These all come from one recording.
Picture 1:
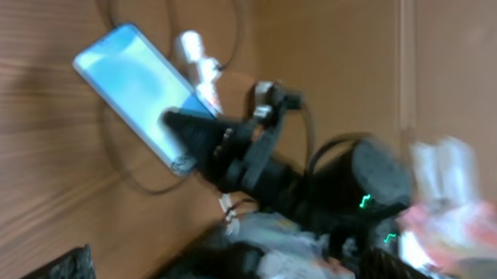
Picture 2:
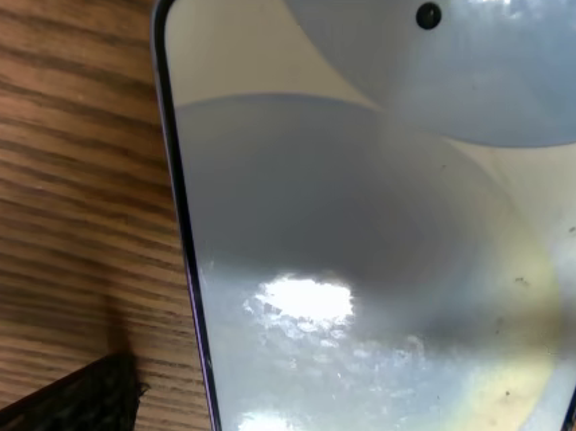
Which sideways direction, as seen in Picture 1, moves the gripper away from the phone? Right.
